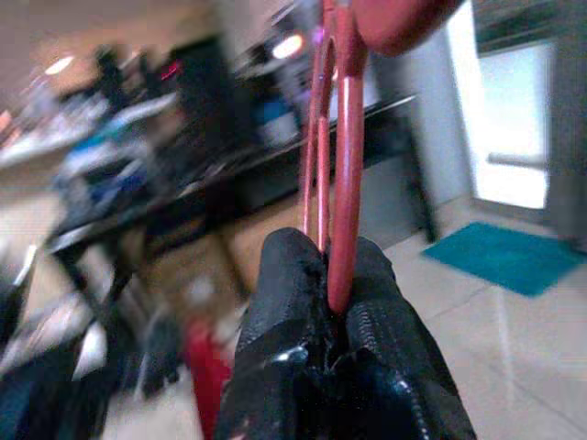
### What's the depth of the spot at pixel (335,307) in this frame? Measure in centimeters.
Roughly 6.6 cm.

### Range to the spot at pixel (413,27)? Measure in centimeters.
It's 6.3 cm away.

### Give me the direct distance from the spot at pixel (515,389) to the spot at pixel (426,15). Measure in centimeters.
Around 111.3 cm.

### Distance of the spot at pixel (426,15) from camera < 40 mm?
nope

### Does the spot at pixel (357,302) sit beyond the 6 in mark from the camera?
nope

